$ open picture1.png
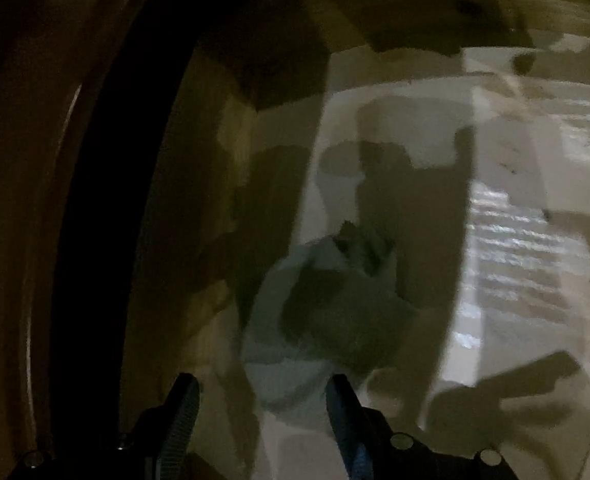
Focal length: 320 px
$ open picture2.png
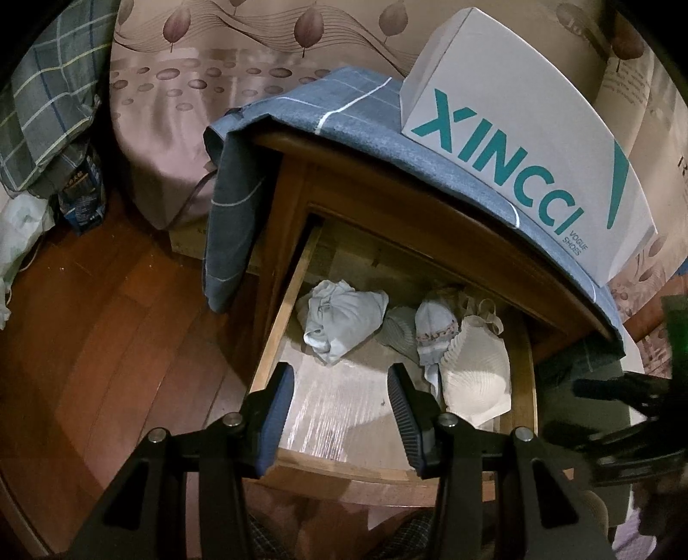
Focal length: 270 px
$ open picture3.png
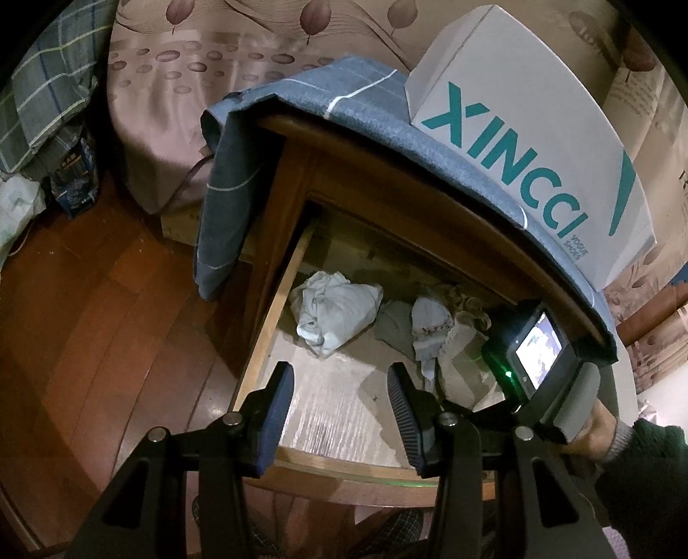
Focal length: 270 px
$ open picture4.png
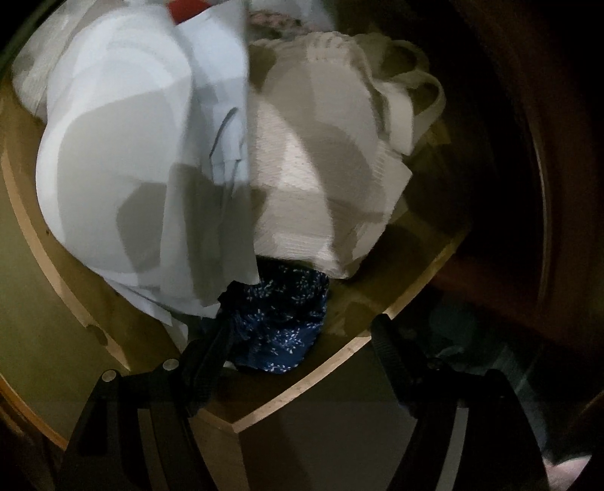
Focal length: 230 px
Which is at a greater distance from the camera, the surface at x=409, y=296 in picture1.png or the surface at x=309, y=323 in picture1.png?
the surface at x=309, y=323 in picture1.png
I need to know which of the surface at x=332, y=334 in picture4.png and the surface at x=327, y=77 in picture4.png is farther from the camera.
the surface at x=332, y=334 in picture4.png
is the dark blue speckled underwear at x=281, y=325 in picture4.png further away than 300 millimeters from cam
no
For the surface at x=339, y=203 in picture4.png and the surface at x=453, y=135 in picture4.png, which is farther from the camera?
the surface at x=453, y=135 in picture4.png
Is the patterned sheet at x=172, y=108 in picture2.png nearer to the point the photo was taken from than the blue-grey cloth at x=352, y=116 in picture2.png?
no
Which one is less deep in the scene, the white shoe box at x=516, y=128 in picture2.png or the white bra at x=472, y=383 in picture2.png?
the white shoe box
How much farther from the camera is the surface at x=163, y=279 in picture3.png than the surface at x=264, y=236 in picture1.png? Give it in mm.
302 millimeters
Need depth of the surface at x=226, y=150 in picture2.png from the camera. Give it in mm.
130 millimeters
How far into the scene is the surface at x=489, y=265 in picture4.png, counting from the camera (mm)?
110 millimeters
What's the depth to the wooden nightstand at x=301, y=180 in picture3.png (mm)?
184 millimeters
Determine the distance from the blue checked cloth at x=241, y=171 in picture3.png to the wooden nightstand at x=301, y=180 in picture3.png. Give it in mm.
46 millimeters
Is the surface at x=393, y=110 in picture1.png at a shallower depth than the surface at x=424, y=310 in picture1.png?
no
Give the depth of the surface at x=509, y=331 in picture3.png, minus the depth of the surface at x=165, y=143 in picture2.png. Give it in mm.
-178 millimeters
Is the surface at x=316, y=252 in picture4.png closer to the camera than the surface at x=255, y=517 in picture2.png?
yes
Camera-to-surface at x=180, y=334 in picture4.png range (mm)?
117 millimeters
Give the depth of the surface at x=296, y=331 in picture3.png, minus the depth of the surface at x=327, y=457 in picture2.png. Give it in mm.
50 millimeters
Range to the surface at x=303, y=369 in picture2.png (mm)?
274 millimeters
